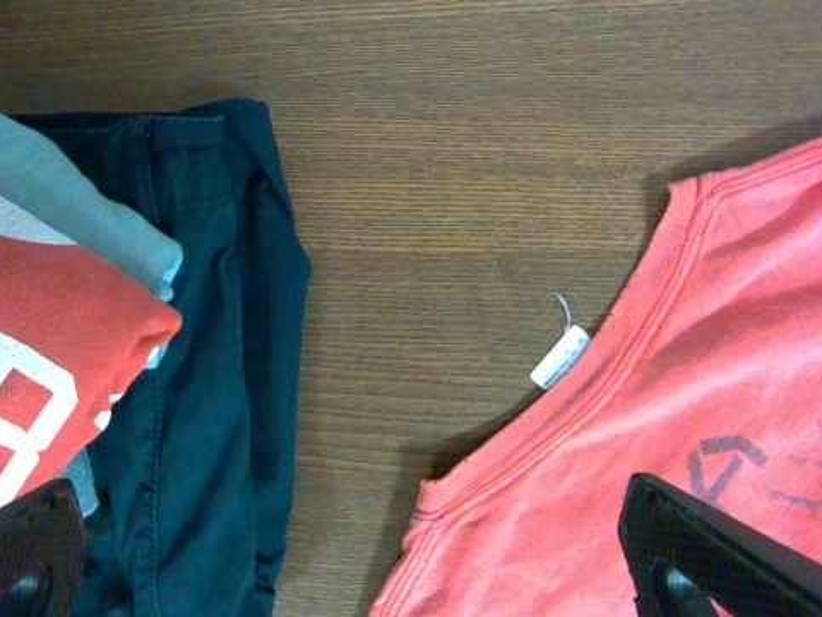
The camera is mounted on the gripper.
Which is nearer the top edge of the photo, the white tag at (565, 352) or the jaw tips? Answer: The white tag at (565, 352) is closer to the top edge than the jaw tips.
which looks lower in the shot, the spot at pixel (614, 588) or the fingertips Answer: The spot at pixel (614, 588) is lower in the shot.
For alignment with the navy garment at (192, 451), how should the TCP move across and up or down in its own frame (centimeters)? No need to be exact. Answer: Go 7 cm to the left and 8 cm down.
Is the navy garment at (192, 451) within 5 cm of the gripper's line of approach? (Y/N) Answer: N.
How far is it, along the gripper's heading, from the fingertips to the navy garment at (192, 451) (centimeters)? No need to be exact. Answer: 11 cm along the approach axis.
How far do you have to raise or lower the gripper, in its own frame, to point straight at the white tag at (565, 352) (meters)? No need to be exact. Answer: The TCP, moving up or down in the end effector's frame to center on the white tag at (565, 352), needs to go 0.06 m down.
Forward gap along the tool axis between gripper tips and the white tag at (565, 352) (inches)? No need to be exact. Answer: About 6 in, forward only.
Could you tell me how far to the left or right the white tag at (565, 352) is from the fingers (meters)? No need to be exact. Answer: Looks like 0.10 m to the right.
